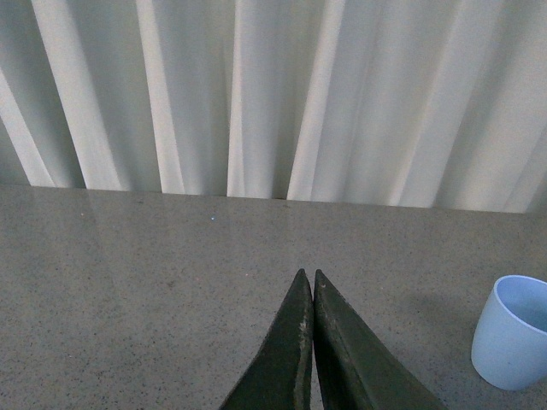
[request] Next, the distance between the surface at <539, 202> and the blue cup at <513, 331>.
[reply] Roughly 18.8 in.
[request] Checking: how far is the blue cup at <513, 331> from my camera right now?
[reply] Roughly 12.2 in.
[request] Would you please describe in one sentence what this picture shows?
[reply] A light blue cup sits at the right side of a dark grey surface, with pale curtains behind it and the dark, pointed fingers of a gripper reaching in from the bottom.
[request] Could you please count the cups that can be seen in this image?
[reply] Just one cup
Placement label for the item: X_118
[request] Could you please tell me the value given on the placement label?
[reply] X_118
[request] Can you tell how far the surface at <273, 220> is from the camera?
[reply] Roughly 23.5 in.
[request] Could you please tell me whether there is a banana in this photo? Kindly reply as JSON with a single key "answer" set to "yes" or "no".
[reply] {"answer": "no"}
